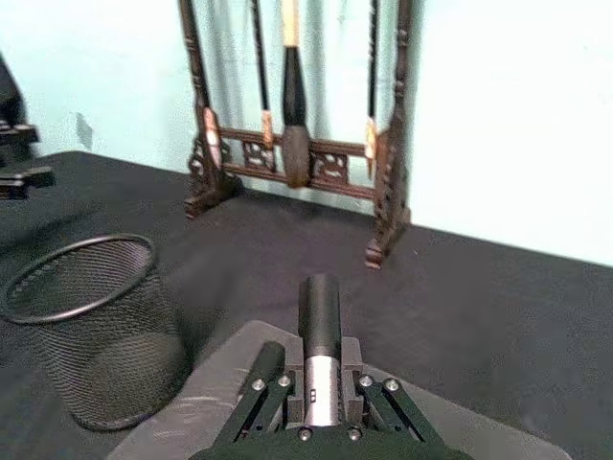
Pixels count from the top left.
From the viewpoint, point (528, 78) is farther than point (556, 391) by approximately 3.1 inches.
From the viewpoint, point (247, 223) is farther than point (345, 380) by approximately 12.8 inches.
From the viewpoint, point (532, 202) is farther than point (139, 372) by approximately 5.2 inches.
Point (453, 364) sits 10.3 inches from the camera.
